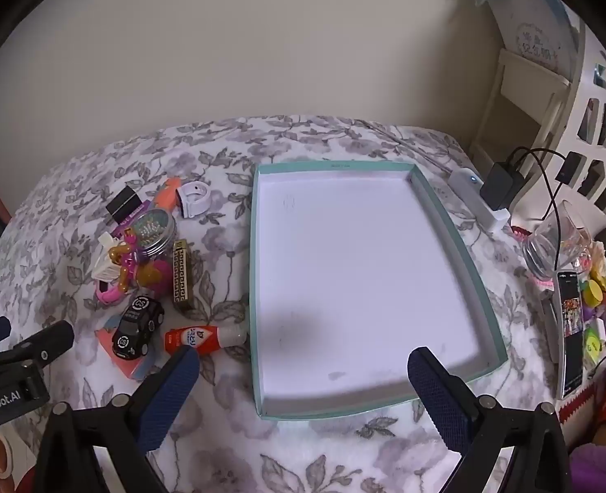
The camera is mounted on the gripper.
The spot at pixel (239, 202) is how far from the camera (millimeters)? Roughly is fine. Write numbers in words.
three hundred twenty-three millimetres
Of the spot at pixel (377, 140) and the spot at pixel (159, 207), which lies nearer to the camera?
the spot at pixel (159, 207)
How far back from the lens is the spot at pixel (446, 329) (millimeters)? Roughly is fine. Write numbers in words.
two hundred thirteen millimetres
